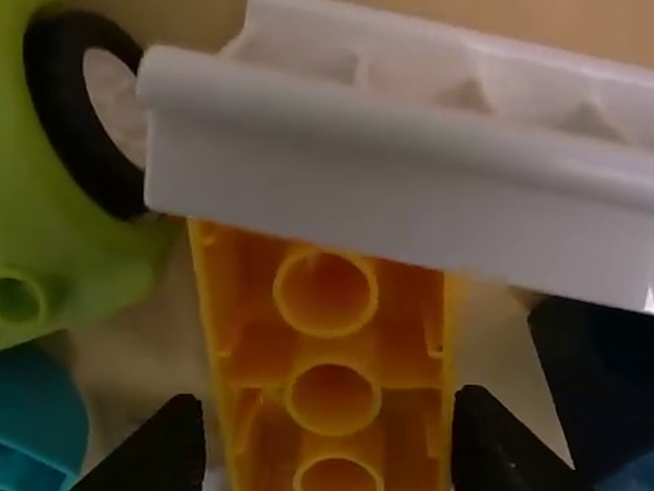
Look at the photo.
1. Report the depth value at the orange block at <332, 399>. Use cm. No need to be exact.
9 centimetres
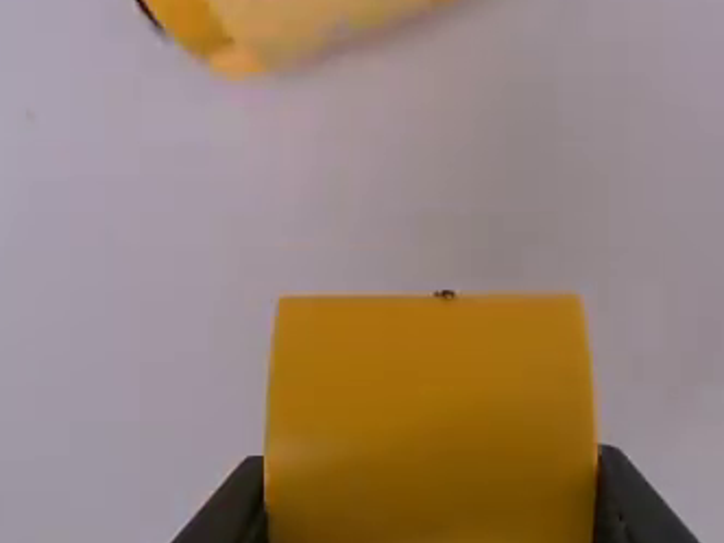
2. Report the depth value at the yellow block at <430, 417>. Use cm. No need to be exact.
8 centimetres
